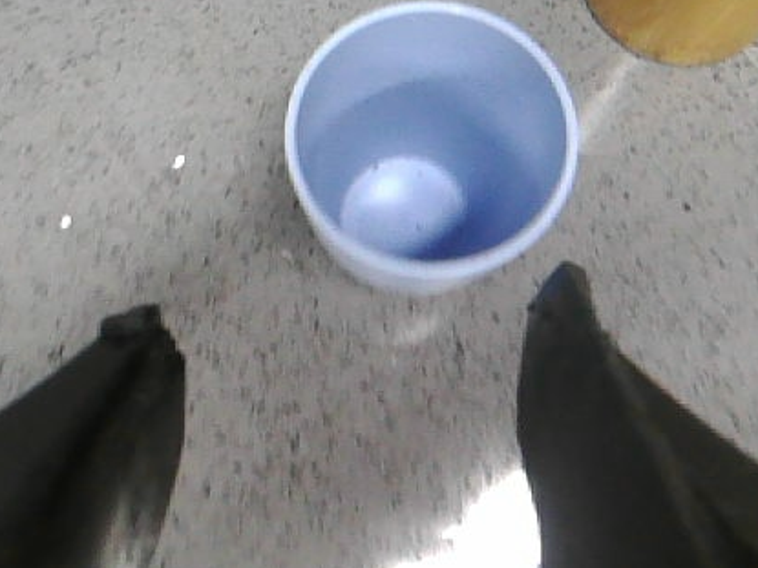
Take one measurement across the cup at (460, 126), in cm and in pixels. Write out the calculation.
Real size: about 7.7 cm
Endpoints: (301, 206), (559, 77)
Apparent size = sqrt((559 - 301)^2 + (206 - 77)^2) = 288 px
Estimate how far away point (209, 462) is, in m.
0.313
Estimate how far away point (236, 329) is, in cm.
32.6
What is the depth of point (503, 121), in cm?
27.7
